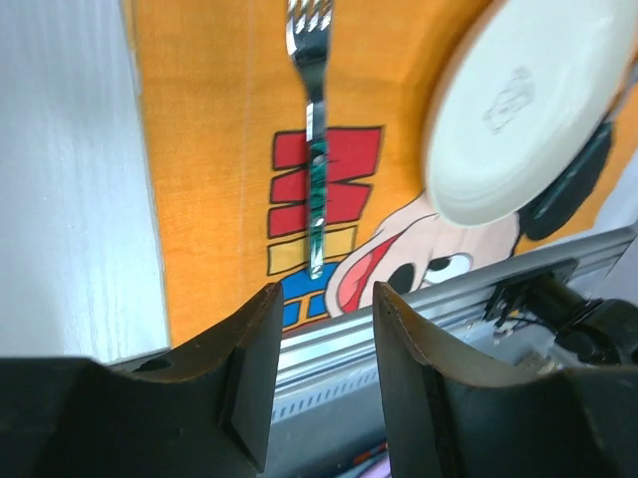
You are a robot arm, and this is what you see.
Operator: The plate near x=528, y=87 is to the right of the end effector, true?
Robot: Yes.
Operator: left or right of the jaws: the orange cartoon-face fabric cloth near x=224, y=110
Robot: Easy: left.
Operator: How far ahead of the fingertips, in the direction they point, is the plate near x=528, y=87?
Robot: About 7.9 inches, forward only.
